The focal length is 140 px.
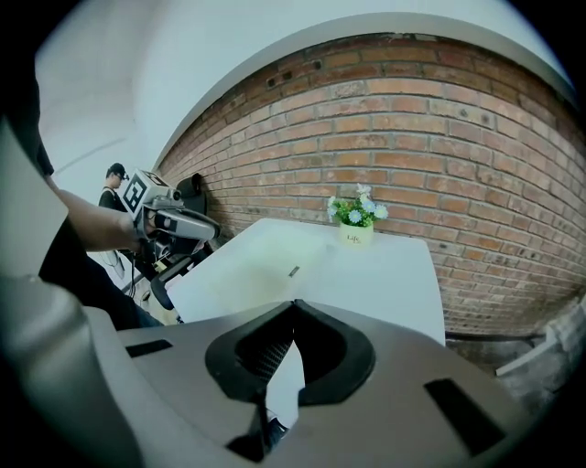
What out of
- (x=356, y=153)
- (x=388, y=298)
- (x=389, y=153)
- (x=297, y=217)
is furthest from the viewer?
(x=297, y=217)

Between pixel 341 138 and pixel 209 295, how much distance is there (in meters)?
0.671

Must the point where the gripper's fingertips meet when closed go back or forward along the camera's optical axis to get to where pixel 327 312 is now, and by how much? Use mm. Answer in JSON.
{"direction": "back", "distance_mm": 20}

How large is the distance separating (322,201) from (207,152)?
85.8 centimetres

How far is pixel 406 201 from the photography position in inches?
15.61

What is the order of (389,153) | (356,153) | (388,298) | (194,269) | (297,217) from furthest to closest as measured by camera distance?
(297,217) > (194,269) > (356,153) > (389,153) > (388,298)

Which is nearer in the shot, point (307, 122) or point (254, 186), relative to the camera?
point (307, 122)

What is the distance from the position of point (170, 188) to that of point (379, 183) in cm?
58.8

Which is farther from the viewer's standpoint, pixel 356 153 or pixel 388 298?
pixel 356 153

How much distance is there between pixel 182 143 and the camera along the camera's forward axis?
0.877 metres

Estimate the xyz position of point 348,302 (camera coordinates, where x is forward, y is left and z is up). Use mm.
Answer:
(300, -133, -164)

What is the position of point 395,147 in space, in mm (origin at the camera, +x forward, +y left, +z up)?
(334, -320, 272)

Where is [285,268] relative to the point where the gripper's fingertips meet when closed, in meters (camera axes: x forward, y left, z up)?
(0.326, 0.018, -0.057)

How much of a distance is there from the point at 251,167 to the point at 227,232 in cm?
72.0

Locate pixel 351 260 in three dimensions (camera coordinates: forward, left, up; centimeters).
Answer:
(41.4, -18.3, -8.2)

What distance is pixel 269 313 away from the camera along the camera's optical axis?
0.087m

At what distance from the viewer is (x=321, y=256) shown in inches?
17.83

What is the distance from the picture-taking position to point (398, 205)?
0.417 meters

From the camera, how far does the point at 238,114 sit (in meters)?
0.529

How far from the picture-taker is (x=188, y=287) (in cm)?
40.1

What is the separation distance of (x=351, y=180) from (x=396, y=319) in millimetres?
452

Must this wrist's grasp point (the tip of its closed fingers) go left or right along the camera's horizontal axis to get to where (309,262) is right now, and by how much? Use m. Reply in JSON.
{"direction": "right", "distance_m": 0.058}

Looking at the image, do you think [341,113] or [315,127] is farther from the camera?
[315,127]

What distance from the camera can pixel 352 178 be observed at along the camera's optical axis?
461 mm

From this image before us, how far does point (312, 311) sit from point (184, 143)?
1.467 metres

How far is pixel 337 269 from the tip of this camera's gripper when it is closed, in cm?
32.3

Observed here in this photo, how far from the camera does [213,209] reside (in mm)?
1112
